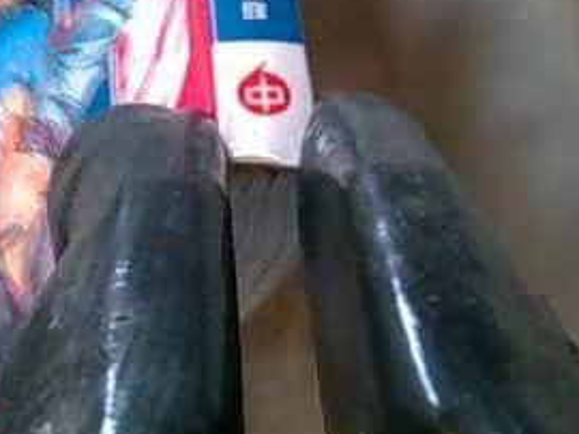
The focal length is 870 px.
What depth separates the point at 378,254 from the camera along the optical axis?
0.220 ft

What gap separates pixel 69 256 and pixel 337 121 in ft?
0.10

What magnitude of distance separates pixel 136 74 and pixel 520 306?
0.09 m

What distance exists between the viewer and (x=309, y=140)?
0.09m

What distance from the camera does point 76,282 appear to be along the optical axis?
0.07m

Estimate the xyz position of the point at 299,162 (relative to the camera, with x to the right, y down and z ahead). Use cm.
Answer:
(0.1, -0.6, 9.5)

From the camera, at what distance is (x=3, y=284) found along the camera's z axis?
16.6 cm

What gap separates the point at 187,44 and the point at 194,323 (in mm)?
59

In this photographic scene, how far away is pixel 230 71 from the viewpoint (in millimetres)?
104

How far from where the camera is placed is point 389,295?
0.07 m

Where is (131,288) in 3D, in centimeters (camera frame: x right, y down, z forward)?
(-1.2, 0.5, 6.2)

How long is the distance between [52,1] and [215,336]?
0.13 metres

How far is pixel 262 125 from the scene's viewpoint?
101 millimetres

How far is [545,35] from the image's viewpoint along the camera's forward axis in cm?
18.0

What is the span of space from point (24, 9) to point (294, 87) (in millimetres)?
104

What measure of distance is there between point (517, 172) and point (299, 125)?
88mm

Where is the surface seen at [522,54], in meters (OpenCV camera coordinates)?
(0.049, -0.034, 0.180)

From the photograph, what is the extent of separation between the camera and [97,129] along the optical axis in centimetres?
9.3
